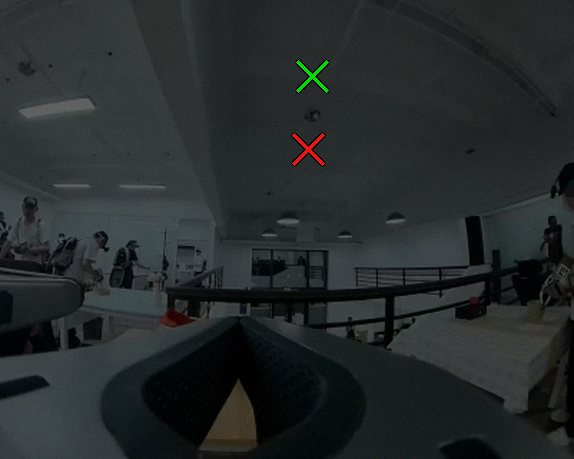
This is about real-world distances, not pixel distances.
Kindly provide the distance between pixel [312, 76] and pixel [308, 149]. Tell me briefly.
Straight-line distance, pixel [312, 76] to pixel [308, 149]: 1.7 m.
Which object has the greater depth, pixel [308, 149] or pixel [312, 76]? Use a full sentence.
Of pixel [308, 149] and pixel [312, 76], the one sitting further away is pixel [308, 149].
